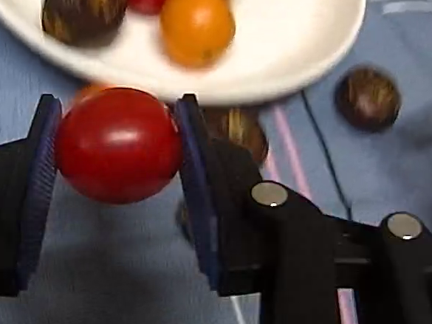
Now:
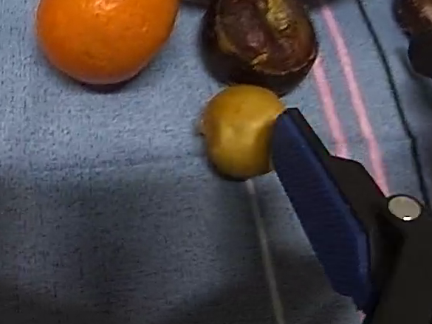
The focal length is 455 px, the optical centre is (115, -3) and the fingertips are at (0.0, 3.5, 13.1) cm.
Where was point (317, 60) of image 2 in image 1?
[268, 154]
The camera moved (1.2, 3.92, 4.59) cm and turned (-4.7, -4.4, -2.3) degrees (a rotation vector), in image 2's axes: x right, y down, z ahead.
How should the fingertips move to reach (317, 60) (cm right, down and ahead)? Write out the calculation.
In image 1: (268, 154)
Lens distortion: too large to triangulate
Estimated depth ~ 16.1 cm
Right of the camera ~ 7.7 cm
Down from the camera ~ 2.4 cm
Offset = (right, down, depth) - fingertips = (7.7, 2.4, 16.1) - (0.0, 3.5, 13.1) = (7.7, -1.1, 3.0) cm
Is that point where the fingertips would close? no
